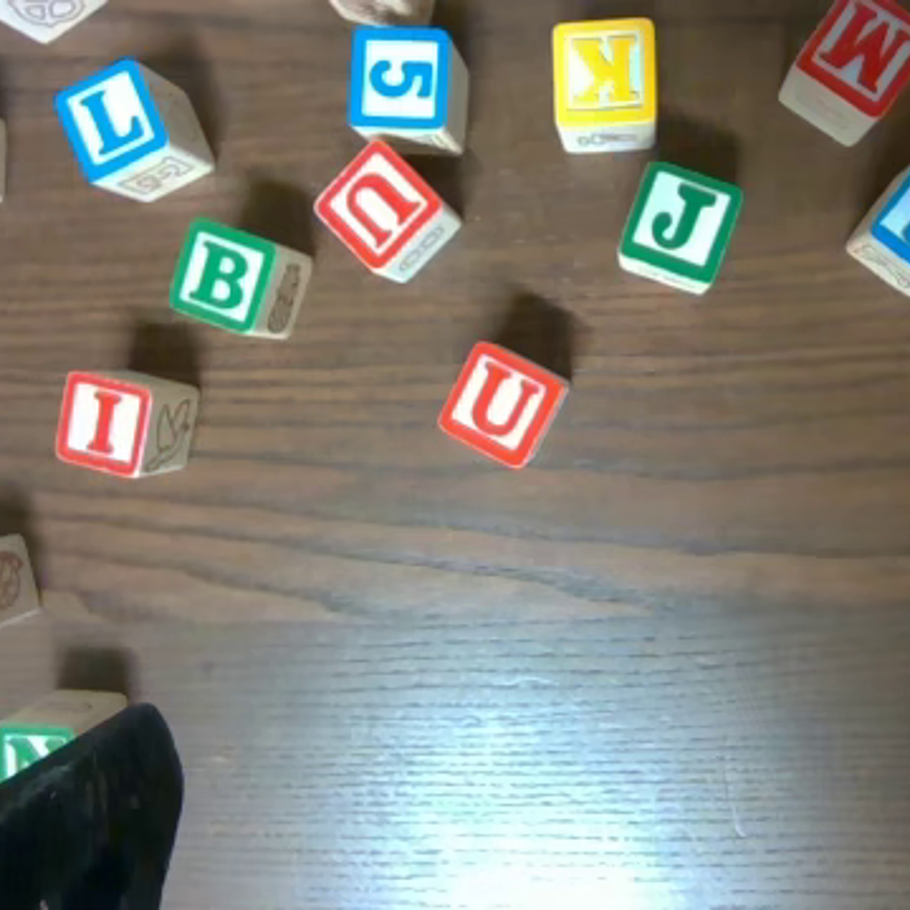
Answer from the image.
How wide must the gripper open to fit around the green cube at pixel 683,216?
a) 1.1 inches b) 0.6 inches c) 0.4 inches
a)
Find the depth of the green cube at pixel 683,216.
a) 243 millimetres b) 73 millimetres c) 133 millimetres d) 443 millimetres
a)
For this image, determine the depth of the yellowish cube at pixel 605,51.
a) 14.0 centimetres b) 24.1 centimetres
b)
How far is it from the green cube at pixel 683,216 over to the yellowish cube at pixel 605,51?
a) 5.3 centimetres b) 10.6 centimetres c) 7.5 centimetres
a)
